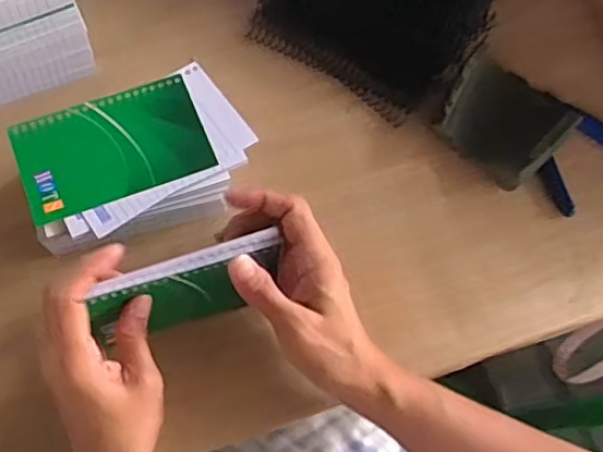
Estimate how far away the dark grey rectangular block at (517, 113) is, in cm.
47.6
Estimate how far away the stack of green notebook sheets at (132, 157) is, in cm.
46.1
